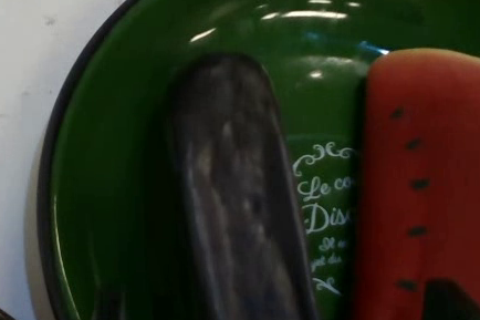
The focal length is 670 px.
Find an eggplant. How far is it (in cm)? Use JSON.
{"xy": [247, 230], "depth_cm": 20.9}
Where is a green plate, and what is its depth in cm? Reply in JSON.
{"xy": [315, 3], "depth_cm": 28.3}
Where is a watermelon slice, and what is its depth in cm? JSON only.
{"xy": [430, 196], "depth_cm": 23.8}
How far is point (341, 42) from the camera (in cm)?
28.5
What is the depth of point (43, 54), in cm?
27.9
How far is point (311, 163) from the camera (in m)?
0.268
